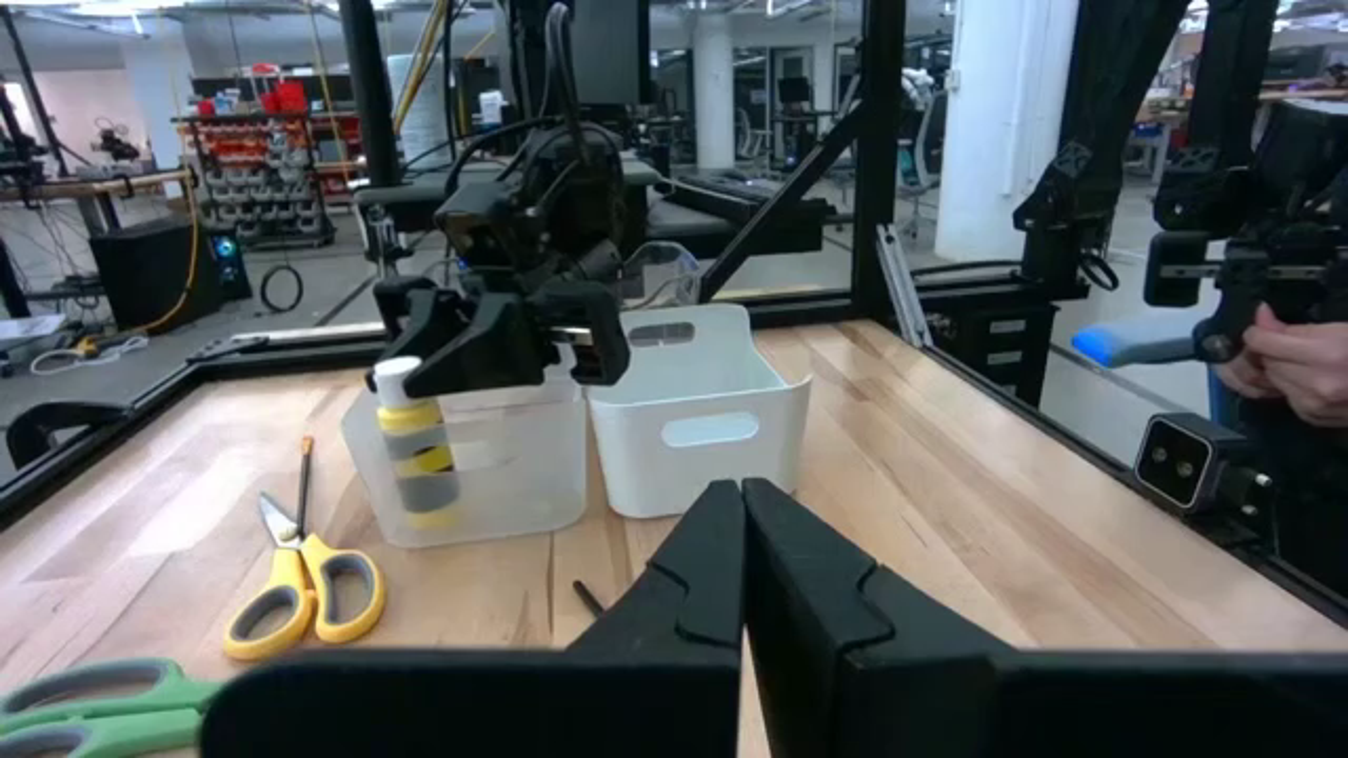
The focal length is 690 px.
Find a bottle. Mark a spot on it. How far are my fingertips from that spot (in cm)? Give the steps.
Where the fingertips would meet: at (743, 505), depth: about 11.0 cm
Bottle: at (413, 430), depth: about 38.1 cm
Forward = object depth - fingertip depth = 38.1 - 11.0 = 27.1 cm
Right of the fingertips: about -15.9 cm
Down from the fingertips: about 0.6 cm
Straight-line distance = sqrt(forward^2 + right^2 + down^2) = sqrt(27.1^2 + (-15.9)^2 + 0.6^2) = 31.4 cm
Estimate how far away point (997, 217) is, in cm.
416.4
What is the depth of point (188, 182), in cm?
455.1
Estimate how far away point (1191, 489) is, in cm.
38.2
